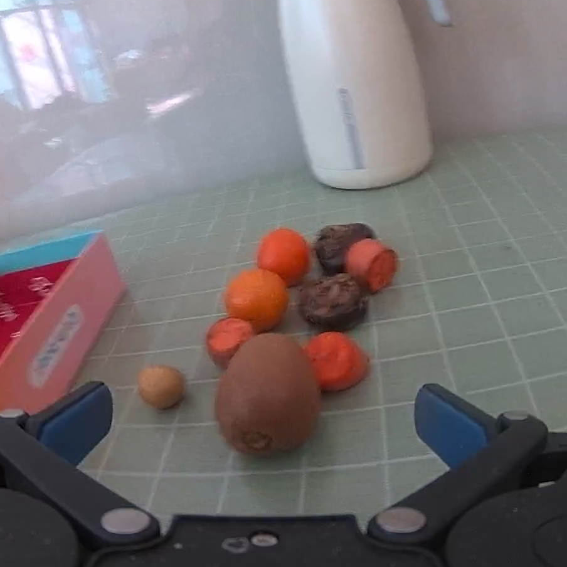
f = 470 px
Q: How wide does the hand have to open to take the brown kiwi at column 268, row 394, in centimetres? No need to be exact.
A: 5 cm
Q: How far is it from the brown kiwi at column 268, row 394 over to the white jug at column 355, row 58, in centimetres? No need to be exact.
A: 32 cm
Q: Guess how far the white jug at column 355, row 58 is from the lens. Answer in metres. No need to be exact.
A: 0.38 m
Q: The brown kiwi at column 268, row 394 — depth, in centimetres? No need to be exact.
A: 19 cm
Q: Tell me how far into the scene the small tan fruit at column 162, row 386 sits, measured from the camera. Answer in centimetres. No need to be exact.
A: 24 cm
